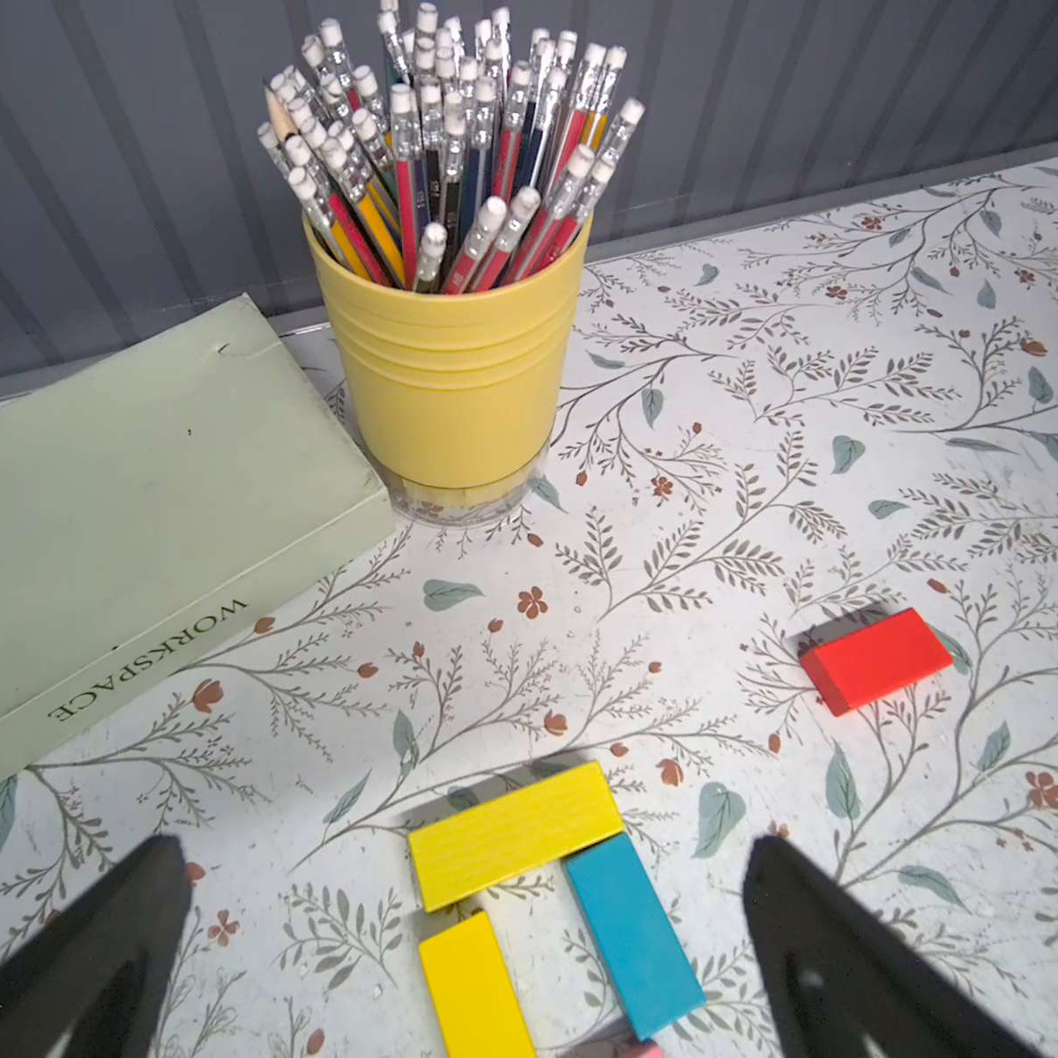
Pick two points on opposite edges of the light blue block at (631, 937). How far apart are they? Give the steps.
True span ≈ 2.9 cm
Endpoints: (600, 952), (668, 920)
Span in the image = √((668 - 600)² + (952 - 920)²) = 75 px
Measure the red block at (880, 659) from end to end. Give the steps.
True span ≈ 6.5 cm
Endpoints: (815, 686), (935, 637)
Span in the image = √((935 - 815)² + (686 - 637)²) = 130 px
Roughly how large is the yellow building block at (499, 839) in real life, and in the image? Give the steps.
True span ≈ 8.9 cm
Endpoints: (416, 874), (611, 794)
Span in the image = √((611 - 416)² + (874 - 794)²) = 211 px
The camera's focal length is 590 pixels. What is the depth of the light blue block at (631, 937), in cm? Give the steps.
Distance = focal length × true span / span in the image = 590 × 2.9 / 75 = 22.8 cm
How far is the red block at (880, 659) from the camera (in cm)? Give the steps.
Distance = focal length × true span / span in the image = 590 × 6.5 / 130 = 29.5 cm
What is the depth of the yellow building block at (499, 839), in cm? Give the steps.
Distance = focal length × true span / span in the image = 590 × 8.9 / 211 = 24.9 cm
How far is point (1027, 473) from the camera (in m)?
0.353
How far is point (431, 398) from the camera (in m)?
0.249
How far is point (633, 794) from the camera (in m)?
0.272
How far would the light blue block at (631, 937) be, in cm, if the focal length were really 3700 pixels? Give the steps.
Distance = focal length × true span / span in the image = 3700 × 2.9 / 75 = 143.1 cm
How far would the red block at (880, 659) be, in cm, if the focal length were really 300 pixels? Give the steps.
Distance = focal length × true span / span in the image = 300 × 6.5 / 130 = 15.0 cm
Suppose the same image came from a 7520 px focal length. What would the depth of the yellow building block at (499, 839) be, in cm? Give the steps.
Distance = focal length × true span / span in the image = 7520 × 8.9 / 211 = 317.2 cm
